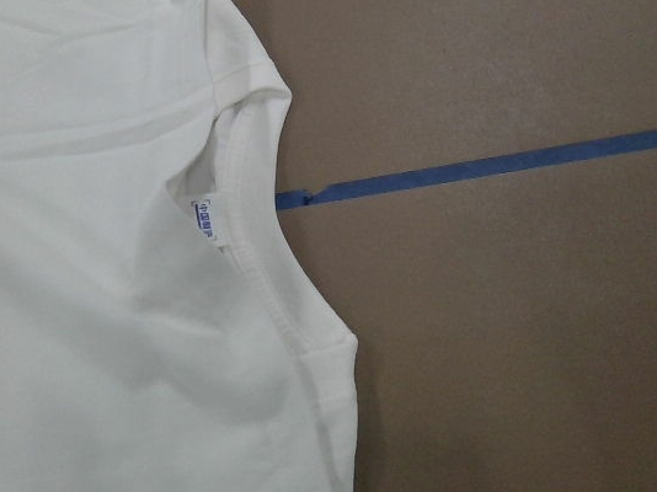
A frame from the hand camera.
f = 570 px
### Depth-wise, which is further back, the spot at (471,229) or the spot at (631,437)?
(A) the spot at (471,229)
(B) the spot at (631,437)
A

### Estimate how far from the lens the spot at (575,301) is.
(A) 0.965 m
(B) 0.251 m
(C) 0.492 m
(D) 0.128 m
B

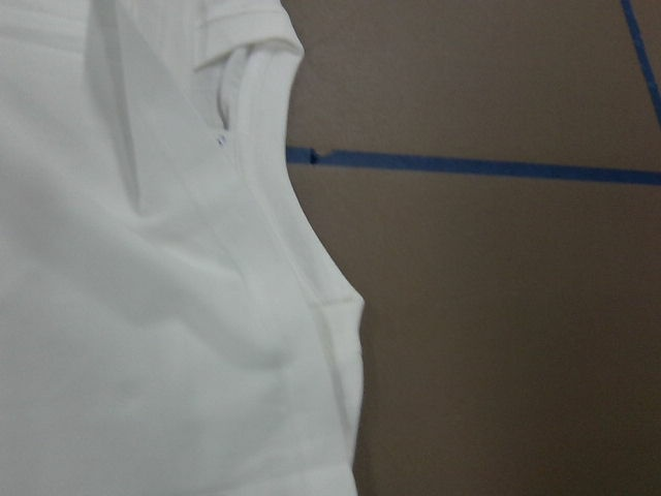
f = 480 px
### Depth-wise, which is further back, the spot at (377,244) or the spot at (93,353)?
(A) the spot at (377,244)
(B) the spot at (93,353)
A

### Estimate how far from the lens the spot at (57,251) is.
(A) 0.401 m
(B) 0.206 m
B

